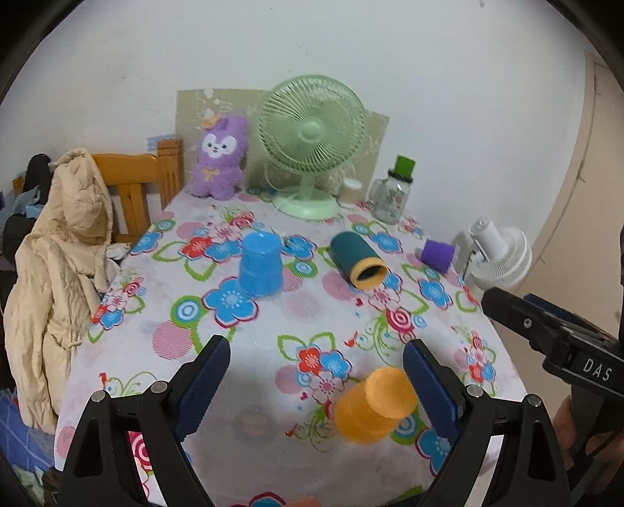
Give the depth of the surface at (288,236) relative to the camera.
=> Roughly 0.480 meters from the viewpoint.
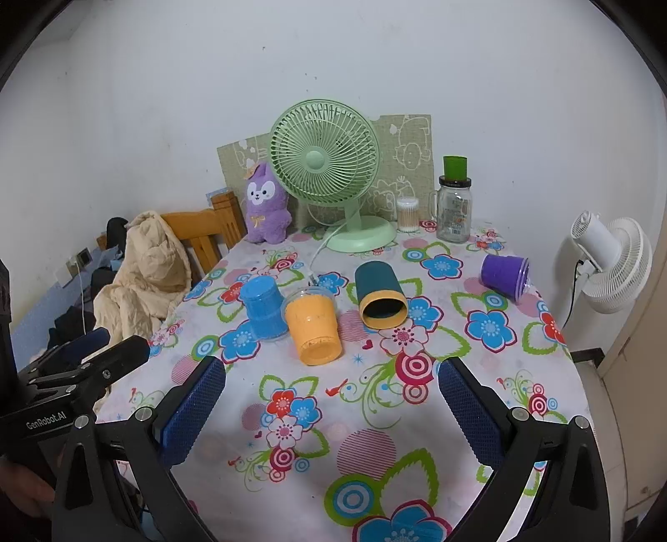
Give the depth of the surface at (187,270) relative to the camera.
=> Roughly 0.851 meters from the viewpoint.
